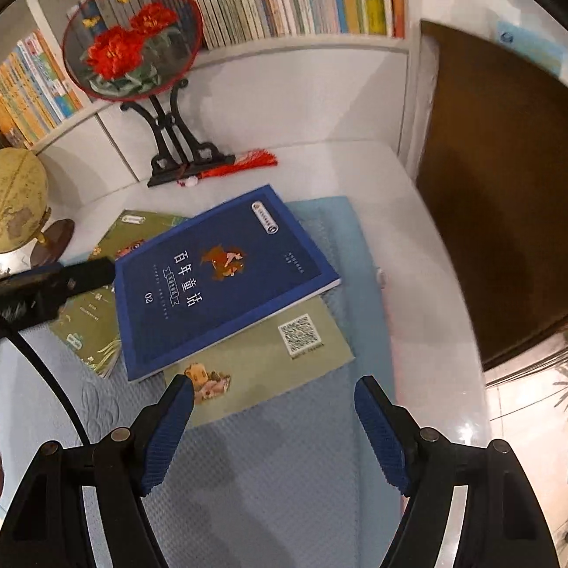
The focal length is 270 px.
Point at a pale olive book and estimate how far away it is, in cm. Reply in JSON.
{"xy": [269, 362], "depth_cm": 22.6}
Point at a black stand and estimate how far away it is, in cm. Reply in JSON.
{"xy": [168, 130], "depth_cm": 31.4}
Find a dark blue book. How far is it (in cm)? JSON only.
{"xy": [216, 279], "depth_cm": 25.9}
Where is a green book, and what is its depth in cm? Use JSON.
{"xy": [90, 323], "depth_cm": 28.0}
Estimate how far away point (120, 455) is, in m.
0.061
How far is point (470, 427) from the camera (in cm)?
17.5
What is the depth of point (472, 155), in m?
0.226
